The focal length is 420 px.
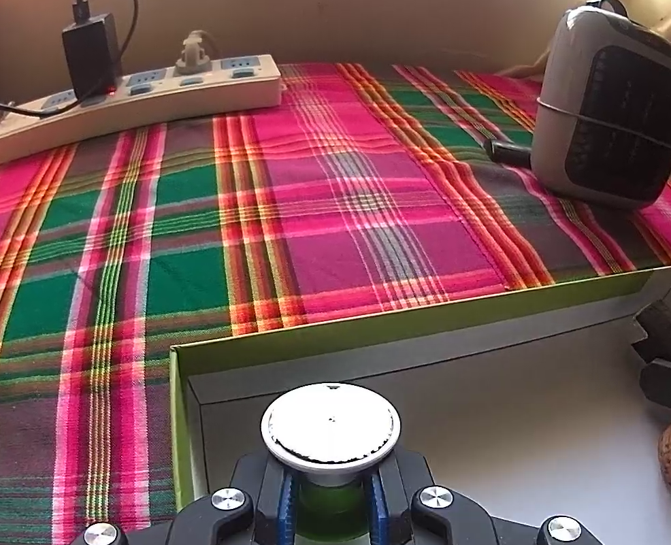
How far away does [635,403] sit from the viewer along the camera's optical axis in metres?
0.143

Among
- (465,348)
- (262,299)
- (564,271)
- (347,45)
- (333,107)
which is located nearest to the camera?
(465,348)

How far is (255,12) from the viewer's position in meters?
0.409

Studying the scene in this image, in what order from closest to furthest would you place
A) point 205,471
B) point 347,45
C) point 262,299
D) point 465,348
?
point 205,471 → point 465,348 → point 262,299 → point 347,45

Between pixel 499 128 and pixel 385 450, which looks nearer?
pixel 385 450

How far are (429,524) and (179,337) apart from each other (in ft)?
0.394

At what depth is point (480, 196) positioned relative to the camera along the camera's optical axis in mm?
242

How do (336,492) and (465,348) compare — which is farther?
(465,348)

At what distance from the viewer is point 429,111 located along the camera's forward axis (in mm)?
334

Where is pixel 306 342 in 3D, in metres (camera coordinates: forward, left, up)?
(0.124, 0.009, -0.021)

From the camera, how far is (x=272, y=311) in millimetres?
168

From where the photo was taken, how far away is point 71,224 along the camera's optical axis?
204 mm

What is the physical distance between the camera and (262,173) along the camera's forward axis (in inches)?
9.43

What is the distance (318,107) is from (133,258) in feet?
0.658

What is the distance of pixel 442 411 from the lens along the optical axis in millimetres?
139

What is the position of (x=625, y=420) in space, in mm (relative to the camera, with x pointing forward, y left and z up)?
(137, -123, -59)

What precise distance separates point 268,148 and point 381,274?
0.131m

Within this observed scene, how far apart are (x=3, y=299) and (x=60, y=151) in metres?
0.161

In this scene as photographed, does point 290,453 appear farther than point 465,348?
No

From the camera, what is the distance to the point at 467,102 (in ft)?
1.196

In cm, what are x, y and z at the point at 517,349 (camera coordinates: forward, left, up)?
(16.0, -7.5, -3.1)

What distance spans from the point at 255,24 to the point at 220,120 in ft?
0.706

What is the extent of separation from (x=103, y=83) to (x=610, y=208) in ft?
1.297
